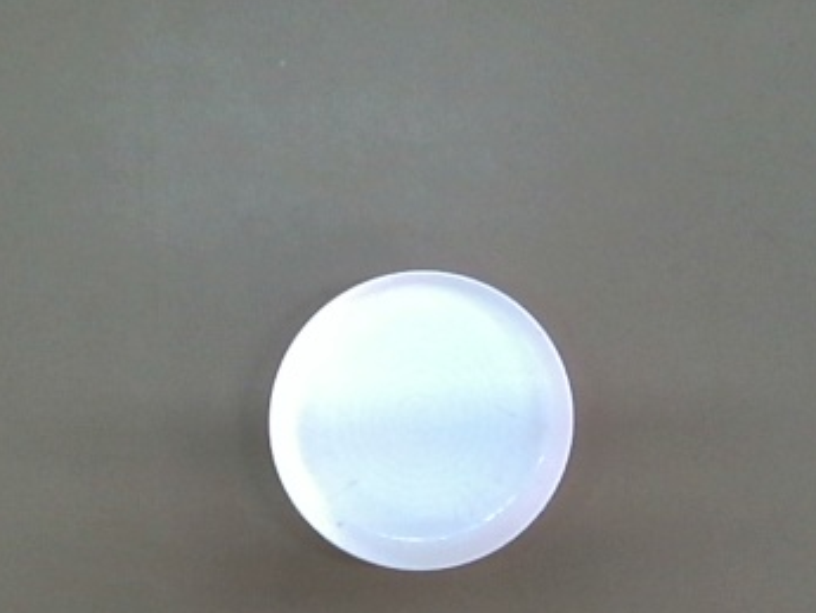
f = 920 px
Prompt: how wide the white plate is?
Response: Roughly 0.185 m.

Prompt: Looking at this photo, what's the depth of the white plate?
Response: Roughly 0.568 m.

